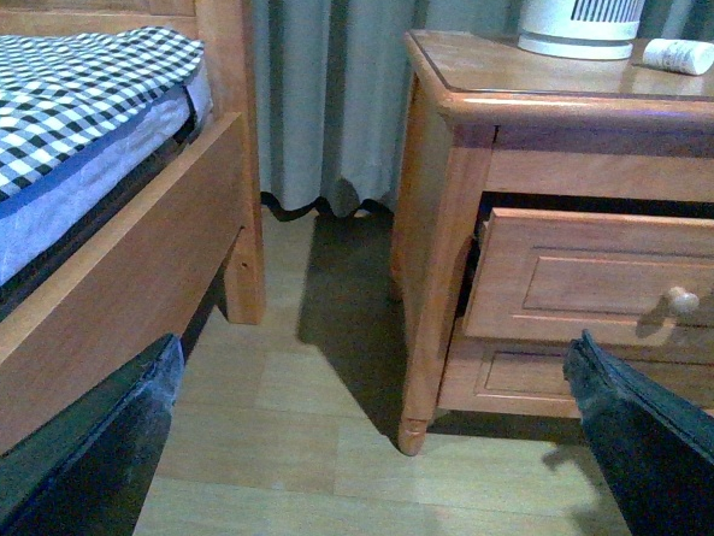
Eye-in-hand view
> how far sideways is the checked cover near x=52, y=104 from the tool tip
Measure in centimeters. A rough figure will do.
It's 20 cm to the left.
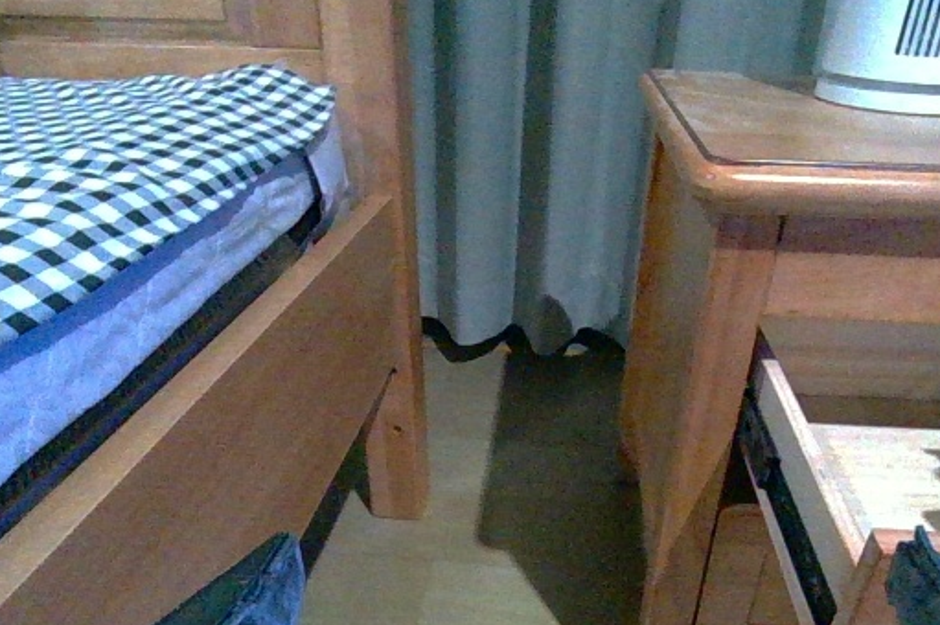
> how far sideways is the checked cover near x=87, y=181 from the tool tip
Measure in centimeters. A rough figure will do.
It's 21 cm to the left.
